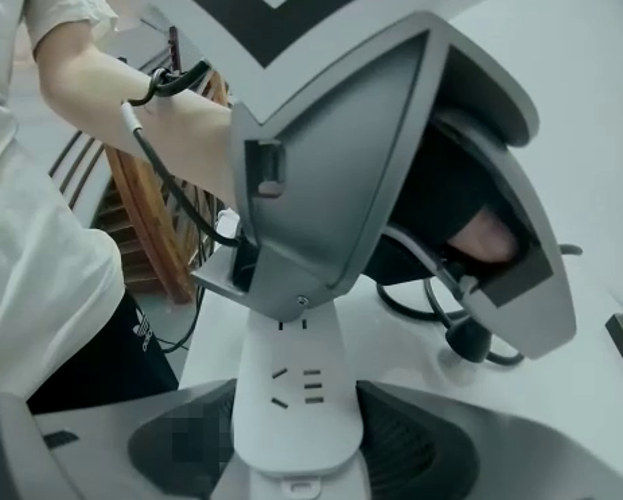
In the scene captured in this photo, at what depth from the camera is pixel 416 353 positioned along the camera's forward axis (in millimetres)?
119

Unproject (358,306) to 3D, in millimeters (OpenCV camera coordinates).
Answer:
(38, 45, 158)

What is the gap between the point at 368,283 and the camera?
0.588 ft

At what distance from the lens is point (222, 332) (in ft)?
0.449

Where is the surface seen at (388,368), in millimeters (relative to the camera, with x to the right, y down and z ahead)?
(50, 73, 112)

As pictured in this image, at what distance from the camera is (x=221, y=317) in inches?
5.86

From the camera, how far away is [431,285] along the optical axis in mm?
173

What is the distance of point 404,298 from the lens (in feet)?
0.531

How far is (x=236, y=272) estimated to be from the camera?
114 millimetres

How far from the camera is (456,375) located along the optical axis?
103 mm

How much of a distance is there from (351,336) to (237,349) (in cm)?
8.2

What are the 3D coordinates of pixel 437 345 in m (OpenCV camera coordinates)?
(0.091, 0.065, 0.123)

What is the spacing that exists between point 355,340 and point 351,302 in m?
0.036

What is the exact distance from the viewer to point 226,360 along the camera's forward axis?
11.7cm
